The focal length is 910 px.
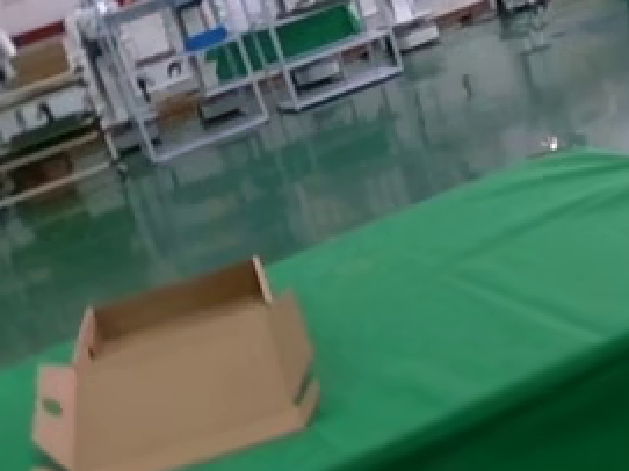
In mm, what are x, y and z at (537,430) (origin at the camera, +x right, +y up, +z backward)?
(194, -171, -827)

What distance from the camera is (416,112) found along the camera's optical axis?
6197mm

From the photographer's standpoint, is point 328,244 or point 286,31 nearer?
point 328,244

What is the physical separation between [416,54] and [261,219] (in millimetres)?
3770

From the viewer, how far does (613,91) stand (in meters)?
5.213

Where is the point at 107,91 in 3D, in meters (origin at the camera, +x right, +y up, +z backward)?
(-1.692, 1.177, -7.309)

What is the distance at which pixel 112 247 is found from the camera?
5.246 meters

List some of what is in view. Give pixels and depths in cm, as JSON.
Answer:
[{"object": "green-draped counter", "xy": [525, 286], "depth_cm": 101.3}, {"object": "flat tan cardboard tray", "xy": [177, 390], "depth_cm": 96.5}]

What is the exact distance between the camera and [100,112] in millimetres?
6636

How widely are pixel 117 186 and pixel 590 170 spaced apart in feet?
19.060

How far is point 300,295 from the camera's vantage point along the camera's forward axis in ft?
3.876

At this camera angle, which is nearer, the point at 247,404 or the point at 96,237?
the point at 247,404

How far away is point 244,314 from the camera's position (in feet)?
3.454

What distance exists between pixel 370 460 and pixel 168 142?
683.3cm

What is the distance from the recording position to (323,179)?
5.334m

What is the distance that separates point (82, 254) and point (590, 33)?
4.029 m

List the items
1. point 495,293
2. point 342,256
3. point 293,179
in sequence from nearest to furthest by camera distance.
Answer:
1. point 495,293
2. point 342,256
3. point 293,179

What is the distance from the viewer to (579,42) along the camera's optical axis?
21.959ft
